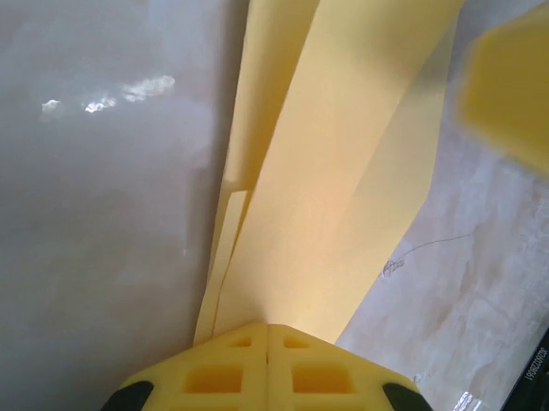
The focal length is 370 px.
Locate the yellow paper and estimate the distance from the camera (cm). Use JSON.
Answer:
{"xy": [337, 166], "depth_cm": 9.9}

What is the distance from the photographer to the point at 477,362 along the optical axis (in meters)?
0.23

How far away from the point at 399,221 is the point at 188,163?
0.274ft

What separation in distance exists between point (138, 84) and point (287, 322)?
0.07 meters

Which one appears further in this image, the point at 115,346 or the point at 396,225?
the point at 396,225

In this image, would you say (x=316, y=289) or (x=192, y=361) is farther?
(x=316, y=289)

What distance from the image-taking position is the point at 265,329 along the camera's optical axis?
8.6 cm

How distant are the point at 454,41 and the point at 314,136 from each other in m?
0.08

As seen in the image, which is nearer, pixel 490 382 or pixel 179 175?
pixel 179 175

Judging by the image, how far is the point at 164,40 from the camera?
6.4cm

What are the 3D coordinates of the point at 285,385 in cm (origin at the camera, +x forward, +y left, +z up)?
(6.4, -0.2, -3.1)

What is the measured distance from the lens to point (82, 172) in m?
0.06

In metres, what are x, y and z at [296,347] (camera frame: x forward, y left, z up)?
(0.081, -0.005, -0.031)

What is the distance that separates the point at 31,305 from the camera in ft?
0.19

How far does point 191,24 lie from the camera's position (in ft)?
0.22

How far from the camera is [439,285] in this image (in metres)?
0.17

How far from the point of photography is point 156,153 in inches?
2.63

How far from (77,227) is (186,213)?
0.02 m
